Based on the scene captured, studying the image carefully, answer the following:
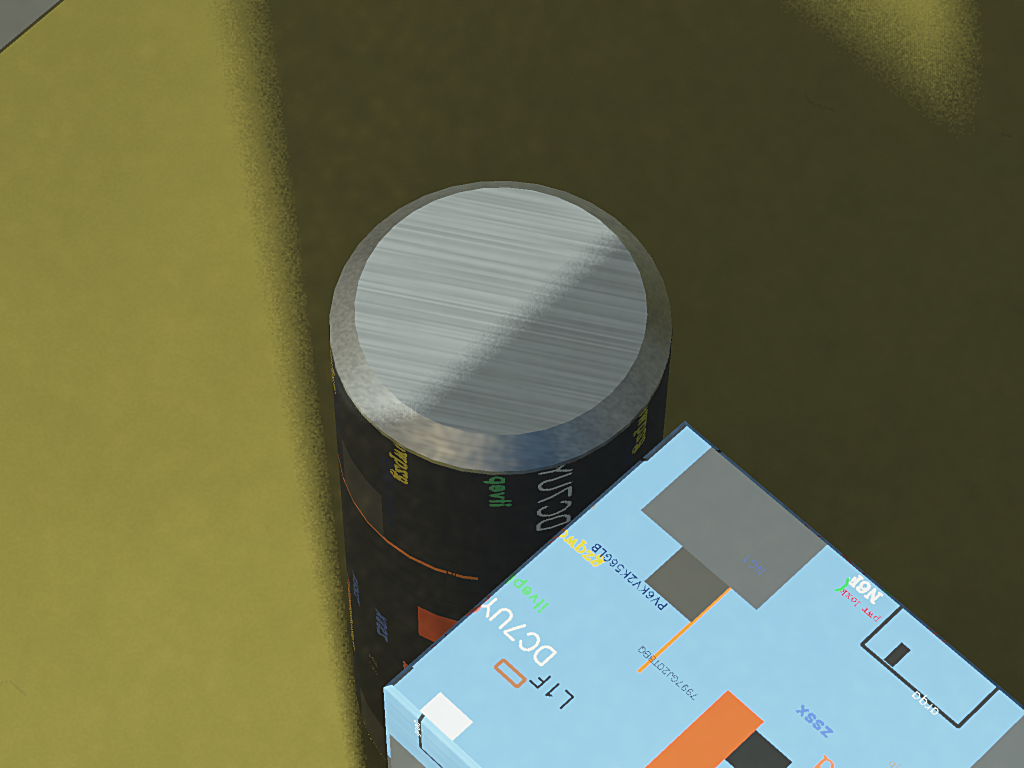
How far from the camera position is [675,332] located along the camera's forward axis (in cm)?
66.7

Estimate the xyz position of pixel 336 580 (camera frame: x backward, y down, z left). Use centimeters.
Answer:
(-63.8, 3.8, 3.4)

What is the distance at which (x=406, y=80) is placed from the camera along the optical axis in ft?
2.293

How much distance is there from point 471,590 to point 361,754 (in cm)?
9.4

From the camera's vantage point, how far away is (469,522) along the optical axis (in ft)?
1.693

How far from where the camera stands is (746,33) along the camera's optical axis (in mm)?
706

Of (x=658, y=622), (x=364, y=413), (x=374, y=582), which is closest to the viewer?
(x=658, y=622)

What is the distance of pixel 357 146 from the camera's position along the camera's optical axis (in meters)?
0.690

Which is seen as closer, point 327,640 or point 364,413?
point 364,413

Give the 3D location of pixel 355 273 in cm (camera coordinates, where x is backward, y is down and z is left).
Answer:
(-51.6, -1.7, 2.4)

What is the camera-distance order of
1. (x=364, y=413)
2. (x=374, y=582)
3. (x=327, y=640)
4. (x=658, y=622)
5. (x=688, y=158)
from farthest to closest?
(x=688, y=158), (x=327, y=640), (x=374, y=582), (x=364, y=413), (x=658, y=622)

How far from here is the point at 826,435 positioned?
25.80 inches

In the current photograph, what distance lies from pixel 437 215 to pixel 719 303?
0.160m

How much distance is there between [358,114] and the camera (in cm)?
69.4

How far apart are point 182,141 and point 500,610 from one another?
26.4 cm

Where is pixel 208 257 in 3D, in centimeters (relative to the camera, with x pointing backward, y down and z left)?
(-67.6, -2.6, 6.2)

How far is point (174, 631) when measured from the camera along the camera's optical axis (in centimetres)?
63.2

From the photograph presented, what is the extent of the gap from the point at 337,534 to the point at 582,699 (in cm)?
20.6

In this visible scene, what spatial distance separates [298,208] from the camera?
68.2cm

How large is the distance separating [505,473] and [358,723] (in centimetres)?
13.3

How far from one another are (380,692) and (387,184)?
0.443ft

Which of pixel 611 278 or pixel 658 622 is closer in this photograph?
pixel 658 622

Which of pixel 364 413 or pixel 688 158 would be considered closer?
pixel 364 413
